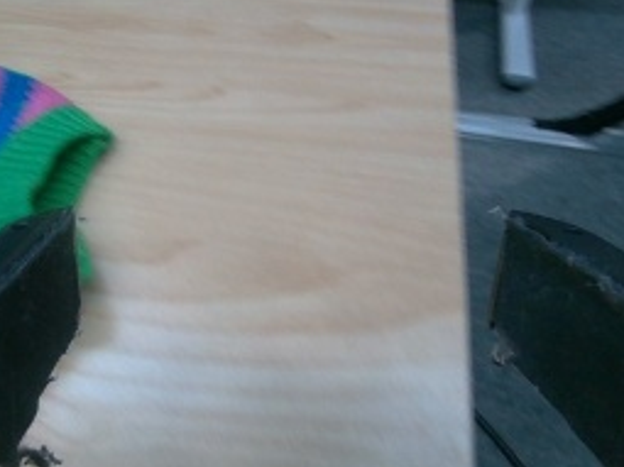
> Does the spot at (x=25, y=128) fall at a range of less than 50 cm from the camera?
yes
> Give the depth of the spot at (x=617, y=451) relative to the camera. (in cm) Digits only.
7.4
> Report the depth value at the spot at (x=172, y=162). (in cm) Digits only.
21.7
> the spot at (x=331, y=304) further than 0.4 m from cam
no
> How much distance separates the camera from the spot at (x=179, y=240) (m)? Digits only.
0.188
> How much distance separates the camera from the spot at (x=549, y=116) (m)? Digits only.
1.230
